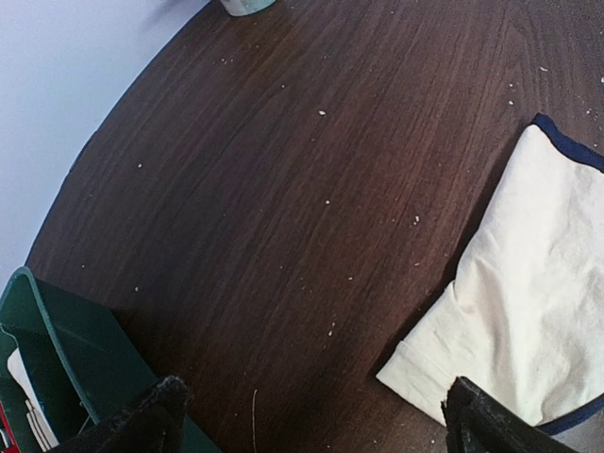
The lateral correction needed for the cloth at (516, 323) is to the right.
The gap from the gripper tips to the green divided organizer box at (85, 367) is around 5.0 inches.
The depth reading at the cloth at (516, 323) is 5.6 inches.
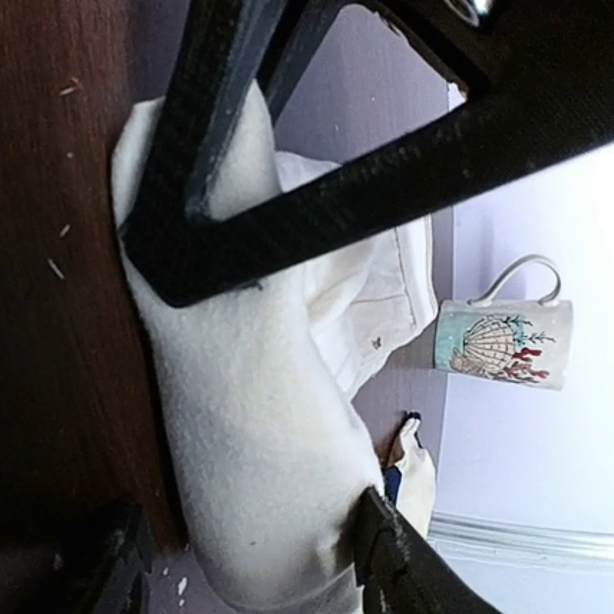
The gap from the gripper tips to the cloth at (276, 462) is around 0.7 inches.
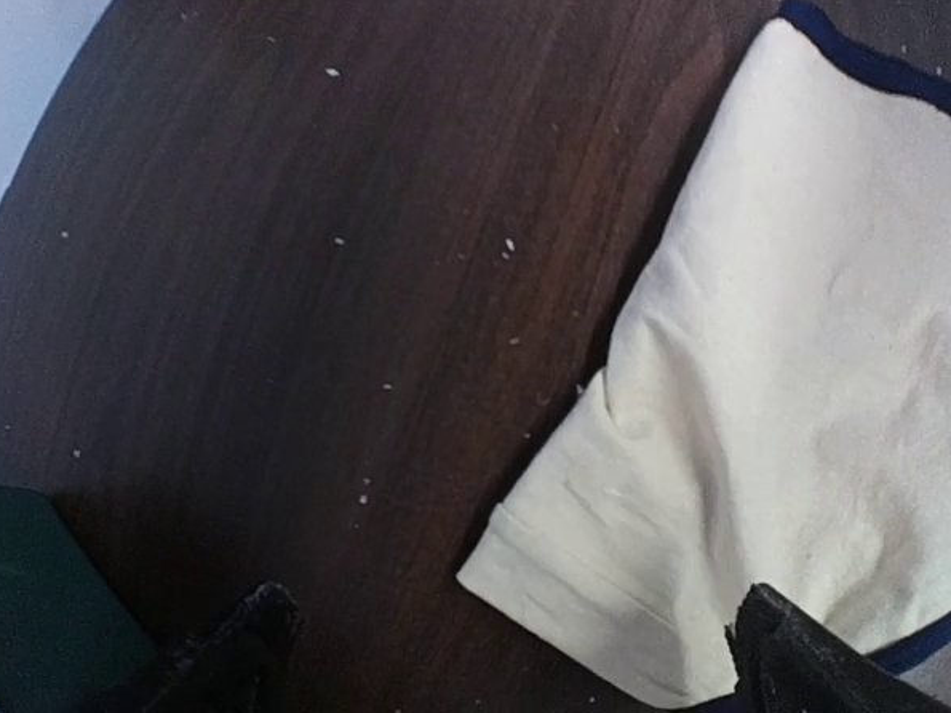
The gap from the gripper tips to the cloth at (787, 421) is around 3.2 inches.
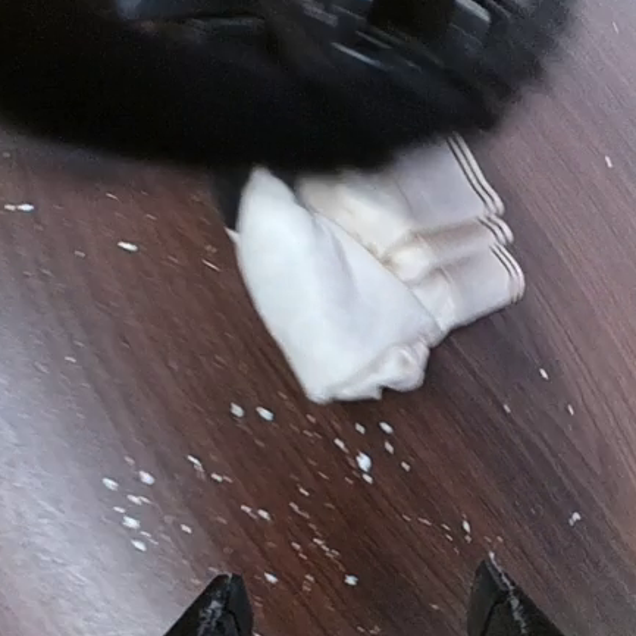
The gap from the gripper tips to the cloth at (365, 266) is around 4.1 inches.
